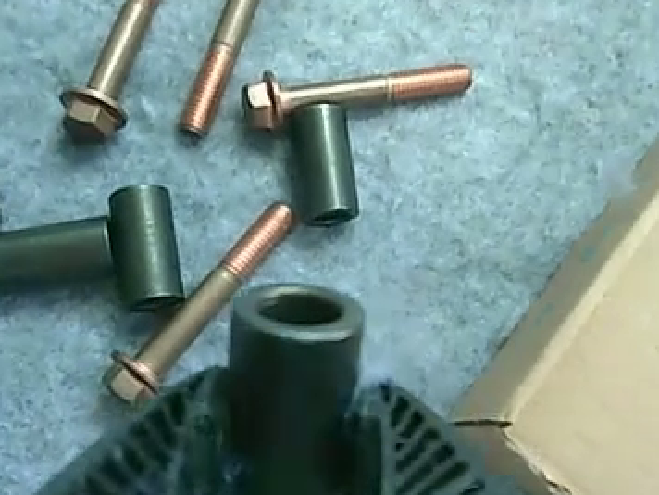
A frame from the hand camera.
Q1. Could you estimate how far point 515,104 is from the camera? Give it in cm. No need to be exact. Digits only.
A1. 28

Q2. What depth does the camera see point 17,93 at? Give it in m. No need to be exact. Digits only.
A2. 0.26

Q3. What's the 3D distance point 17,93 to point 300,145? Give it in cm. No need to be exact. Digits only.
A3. 9

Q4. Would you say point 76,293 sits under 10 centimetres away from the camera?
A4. no

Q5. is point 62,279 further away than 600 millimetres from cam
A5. no

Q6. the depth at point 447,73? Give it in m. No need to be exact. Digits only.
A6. 0.27

